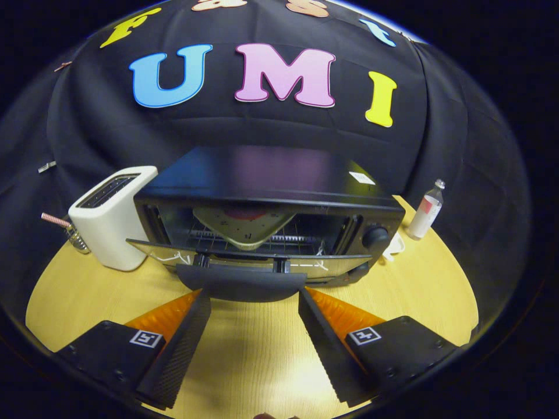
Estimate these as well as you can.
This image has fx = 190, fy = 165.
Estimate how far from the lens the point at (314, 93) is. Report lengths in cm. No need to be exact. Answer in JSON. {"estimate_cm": 56}
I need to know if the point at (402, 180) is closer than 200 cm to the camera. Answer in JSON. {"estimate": true}
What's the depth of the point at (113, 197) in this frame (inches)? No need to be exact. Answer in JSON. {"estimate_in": 8}
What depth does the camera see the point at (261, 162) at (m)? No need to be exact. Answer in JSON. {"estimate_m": 0.27}
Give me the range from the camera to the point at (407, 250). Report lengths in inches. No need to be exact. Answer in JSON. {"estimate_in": 15}
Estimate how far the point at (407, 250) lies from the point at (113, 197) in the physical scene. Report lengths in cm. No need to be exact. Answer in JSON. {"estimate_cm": 61}
